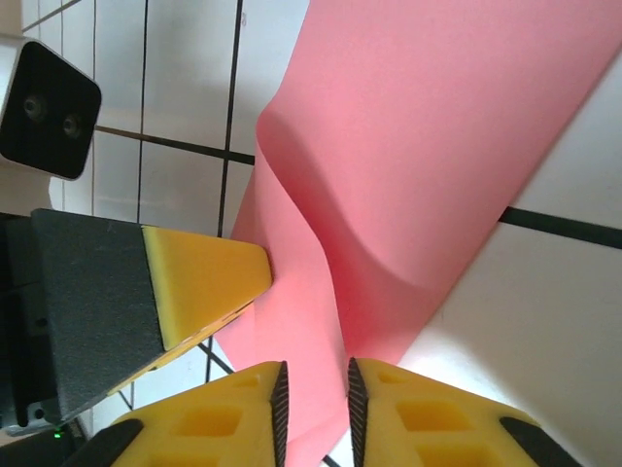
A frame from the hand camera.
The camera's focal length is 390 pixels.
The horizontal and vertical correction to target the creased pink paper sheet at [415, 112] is 2.7 centimetres right and 5.6 centimetres up.
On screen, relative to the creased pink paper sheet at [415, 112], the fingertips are lower.
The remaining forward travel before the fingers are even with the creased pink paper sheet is 4.2 centimetres.
